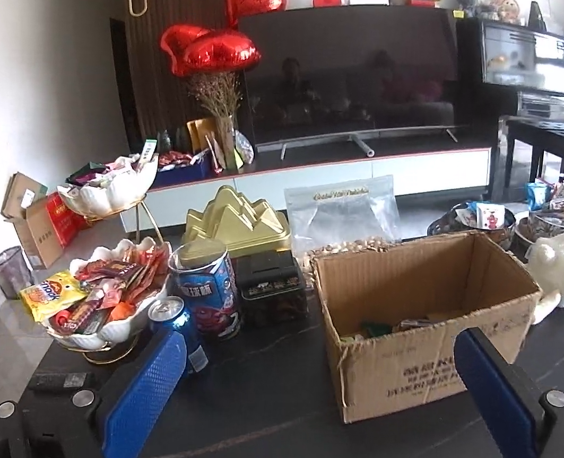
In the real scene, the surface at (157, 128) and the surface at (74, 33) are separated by 6.7 feet, point to point.
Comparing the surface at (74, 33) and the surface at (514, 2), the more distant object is the surface at (74, 33).
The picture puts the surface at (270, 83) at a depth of 5.1 feet.
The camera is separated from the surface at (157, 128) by 5.8 feet.
